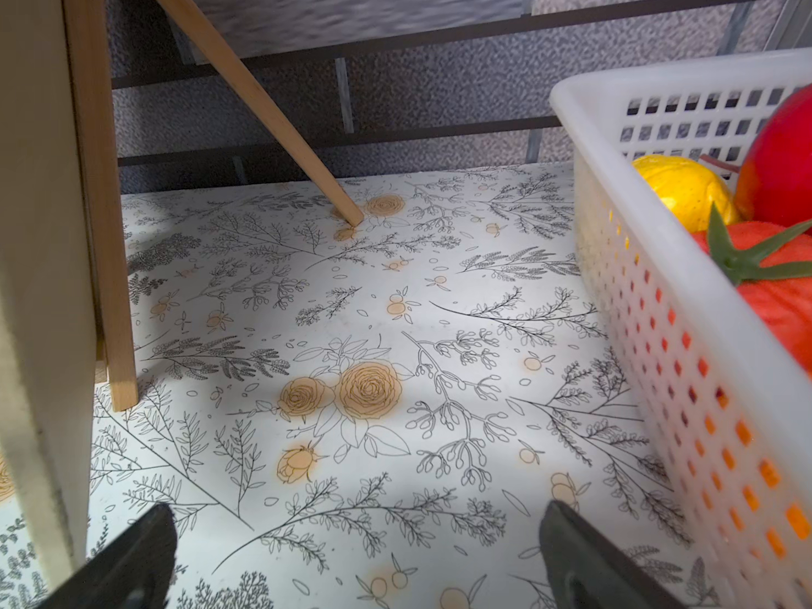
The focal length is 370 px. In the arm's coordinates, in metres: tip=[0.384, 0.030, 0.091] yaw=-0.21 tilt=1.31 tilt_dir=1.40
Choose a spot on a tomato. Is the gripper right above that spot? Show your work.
Tomato: at (781, 297)
Spot straight below the gripper: (386, 607)
Offset right in the picture: about 0.159 m
Offset up in the picture: about 0.071 m
Picture right, in the arm's axes = (cos(yaw), sin(yaw)) = (cos(-0.21), sin(-0.21)) = (0.978, -0.208)
Picture up, in the arm's axes = (-sin(yaw), cos(yaw)) = (0.208, 0.978)
Move = offset right * picture right + offset up * picture up = 0.159 * (0.978, -0.208) + 0.071 * (0.208, 0.978) = (0.170, 0.036) m
Goal = tip + move = (0.384, 0.030) + (0.170, 0.036) = (0.554, 0.066) m
Length of the move = sqrt(0.170^2 + 0.036^2) = 0.174 m
Lined up (within 0.02 m)? 0.174 >= 0.02, so no
